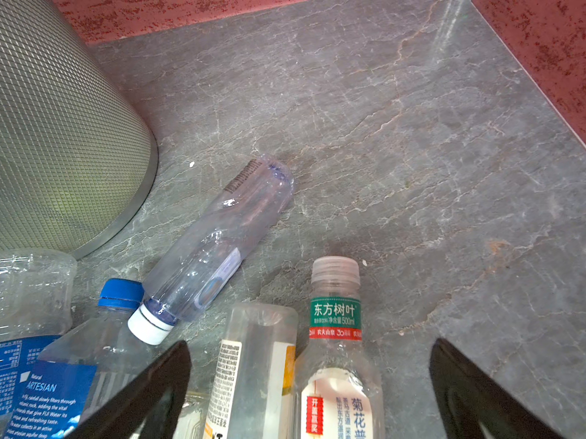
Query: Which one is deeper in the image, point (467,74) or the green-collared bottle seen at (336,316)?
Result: Point (467,74)
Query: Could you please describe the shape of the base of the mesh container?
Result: Round
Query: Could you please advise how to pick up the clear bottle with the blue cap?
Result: Grip it gently, without crushing it
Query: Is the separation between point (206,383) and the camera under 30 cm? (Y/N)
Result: Y
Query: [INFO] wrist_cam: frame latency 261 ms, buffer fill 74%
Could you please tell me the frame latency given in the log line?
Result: The frame latency is 261 ms.
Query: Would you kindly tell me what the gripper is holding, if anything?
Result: Nothing, it seems
